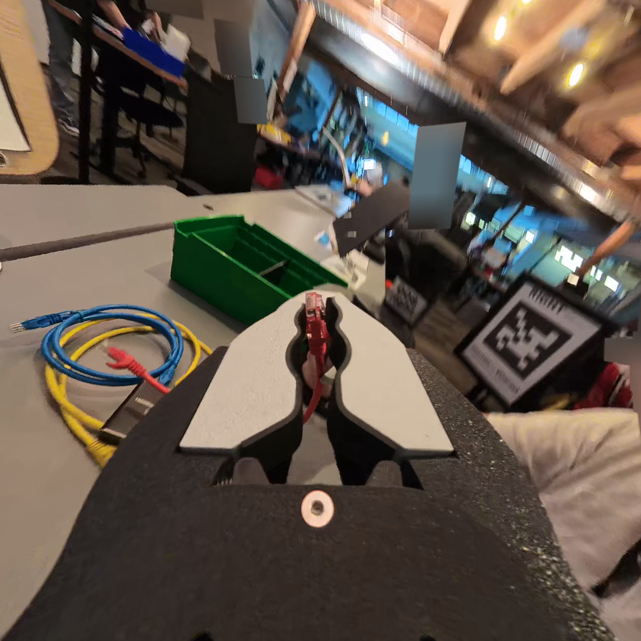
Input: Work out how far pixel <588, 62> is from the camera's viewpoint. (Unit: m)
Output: 3.31
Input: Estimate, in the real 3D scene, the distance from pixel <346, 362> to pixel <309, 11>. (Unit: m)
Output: 7.18
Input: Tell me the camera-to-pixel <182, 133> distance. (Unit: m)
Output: 4.49
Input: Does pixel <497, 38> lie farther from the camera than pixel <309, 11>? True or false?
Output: False.
